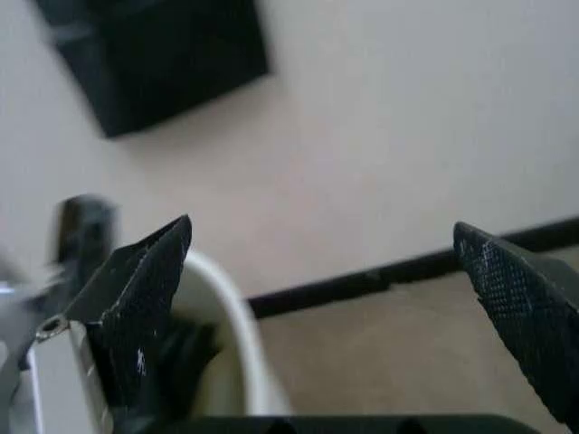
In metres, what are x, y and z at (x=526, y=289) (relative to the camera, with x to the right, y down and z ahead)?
(0.066, 0.015, 0.080)

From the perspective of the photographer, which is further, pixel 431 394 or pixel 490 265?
pixel 431 394

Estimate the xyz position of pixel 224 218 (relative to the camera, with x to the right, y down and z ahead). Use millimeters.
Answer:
(-126, 0, 591)

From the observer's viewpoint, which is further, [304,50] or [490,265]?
[304,50]

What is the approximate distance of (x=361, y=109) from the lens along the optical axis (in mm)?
468

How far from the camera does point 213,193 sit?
564 millimetres

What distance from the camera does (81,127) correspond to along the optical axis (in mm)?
515

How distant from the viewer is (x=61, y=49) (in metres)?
0.424

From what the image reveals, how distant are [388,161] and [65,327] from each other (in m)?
0.506

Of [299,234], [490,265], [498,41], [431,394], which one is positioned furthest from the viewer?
[299,234]

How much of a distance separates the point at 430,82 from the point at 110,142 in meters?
0.544

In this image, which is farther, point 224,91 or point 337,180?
point 337,180

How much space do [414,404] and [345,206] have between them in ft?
0.929

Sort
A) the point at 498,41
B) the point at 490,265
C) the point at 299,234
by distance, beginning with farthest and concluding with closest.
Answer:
the point at 299,234 → the point at 498,41 → the point at 490,265

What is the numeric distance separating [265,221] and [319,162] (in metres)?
0.146

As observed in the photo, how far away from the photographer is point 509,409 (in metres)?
0.443

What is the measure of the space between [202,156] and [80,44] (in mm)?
210

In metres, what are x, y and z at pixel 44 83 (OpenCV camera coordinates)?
(-0.402, -0.168, 0.480)

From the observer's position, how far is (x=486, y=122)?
0.464 m

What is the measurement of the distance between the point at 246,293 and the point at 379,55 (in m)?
0.471

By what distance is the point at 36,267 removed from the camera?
693 mm

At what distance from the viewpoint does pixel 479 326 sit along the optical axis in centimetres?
53.4

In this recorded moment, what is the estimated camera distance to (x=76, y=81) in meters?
0.448
